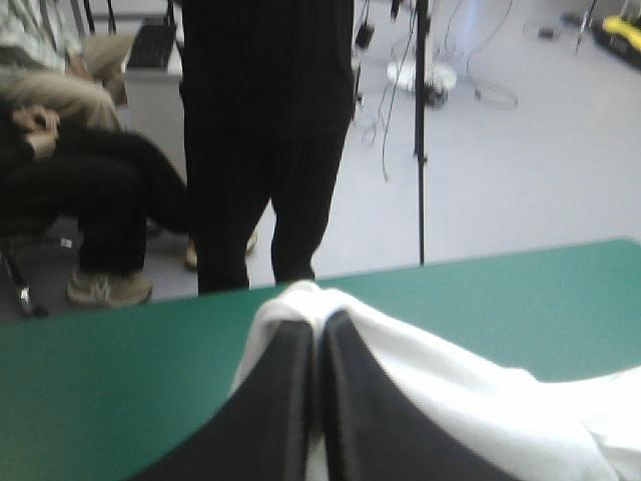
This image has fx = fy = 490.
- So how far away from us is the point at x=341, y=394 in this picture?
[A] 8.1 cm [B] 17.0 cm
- A
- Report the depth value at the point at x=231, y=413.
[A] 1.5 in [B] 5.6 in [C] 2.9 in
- C
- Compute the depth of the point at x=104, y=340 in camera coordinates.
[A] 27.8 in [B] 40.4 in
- A
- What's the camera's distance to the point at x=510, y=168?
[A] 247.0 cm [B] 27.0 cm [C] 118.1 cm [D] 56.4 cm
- A
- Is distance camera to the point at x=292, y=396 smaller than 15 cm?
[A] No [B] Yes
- B
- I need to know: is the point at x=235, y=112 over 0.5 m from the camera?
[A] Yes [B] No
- A
